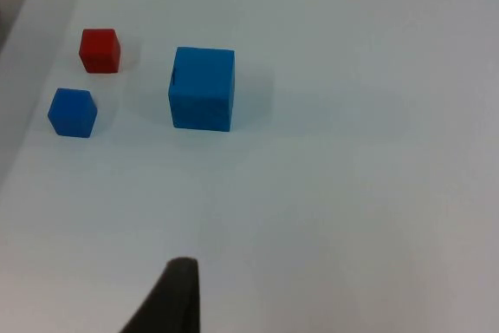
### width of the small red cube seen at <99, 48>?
I'd estimate 3.7 cm.

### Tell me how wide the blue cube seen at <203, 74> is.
The blue cube seen at <203, 74>: about 5.0 cm.

